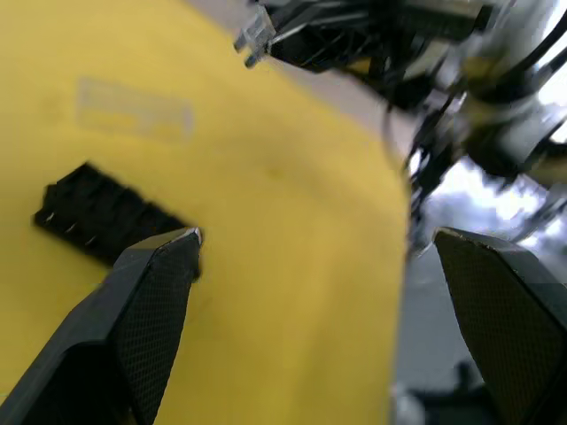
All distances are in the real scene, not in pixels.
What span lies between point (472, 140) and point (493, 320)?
30.4cm

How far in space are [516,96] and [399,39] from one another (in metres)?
0.162

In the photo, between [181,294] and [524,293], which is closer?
[524,293]

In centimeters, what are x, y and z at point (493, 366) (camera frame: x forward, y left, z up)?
(7.2, -4.6, -3.3)

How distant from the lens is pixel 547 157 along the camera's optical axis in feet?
1.011

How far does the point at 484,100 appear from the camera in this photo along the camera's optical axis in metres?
0.290

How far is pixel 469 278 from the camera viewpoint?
83mm

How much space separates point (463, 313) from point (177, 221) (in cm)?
18.3

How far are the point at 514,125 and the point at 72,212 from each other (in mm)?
347

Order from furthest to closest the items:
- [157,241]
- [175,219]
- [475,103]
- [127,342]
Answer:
[475,103] → [175,219] → [157,241] → [127,342]

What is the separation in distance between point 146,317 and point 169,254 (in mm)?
16

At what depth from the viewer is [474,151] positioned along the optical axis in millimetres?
332

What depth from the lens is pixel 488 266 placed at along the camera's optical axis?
2.96 inches

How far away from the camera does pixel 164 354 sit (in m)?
0.074

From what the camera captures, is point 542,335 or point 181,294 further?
point 181,294

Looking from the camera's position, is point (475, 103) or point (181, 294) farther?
point (475, 103)

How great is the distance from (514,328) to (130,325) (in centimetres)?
7.2

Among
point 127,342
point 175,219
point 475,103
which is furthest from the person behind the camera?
point 475,103

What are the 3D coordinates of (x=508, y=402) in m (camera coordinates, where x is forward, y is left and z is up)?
(0.067, -0.046, -0.038)

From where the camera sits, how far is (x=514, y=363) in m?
0.066

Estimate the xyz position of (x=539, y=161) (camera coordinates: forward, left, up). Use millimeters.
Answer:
(312, -241, 45)

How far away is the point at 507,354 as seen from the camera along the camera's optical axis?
6.8 cm

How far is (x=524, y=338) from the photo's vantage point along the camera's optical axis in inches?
2.50
